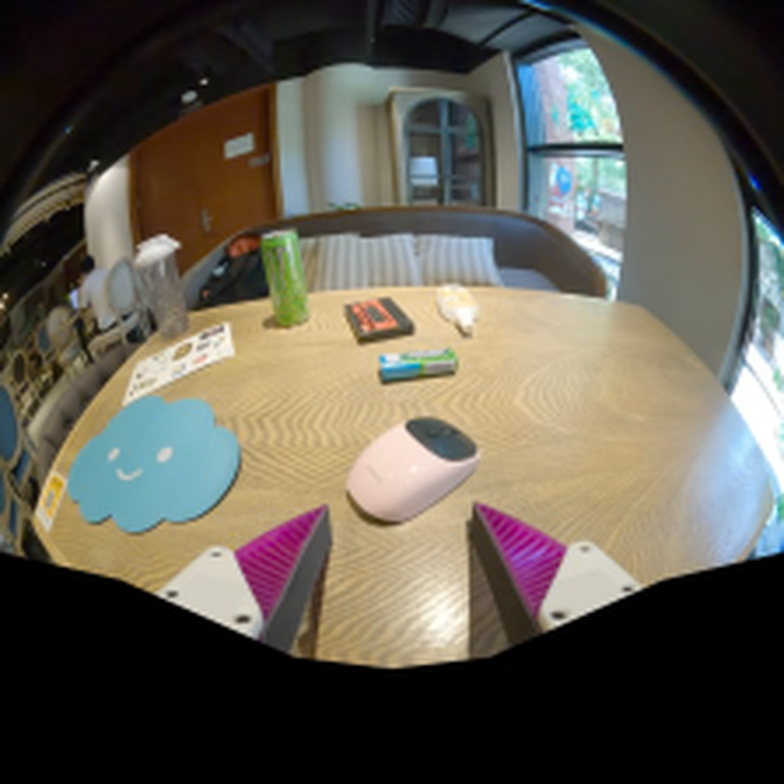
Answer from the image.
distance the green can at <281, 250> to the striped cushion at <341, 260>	834 mm
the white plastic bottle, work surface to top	22 mm
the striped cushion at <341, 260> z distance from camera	1160 mm
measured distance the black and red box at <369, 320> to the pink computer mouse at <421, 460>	272 mm
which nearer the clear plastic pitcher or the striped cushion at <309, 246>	The clear plastic pitcher
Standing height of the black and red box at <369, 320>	15 mm
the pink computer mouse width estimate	56 mm
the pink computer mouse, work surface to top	30 mm
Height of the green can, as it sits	145 mm
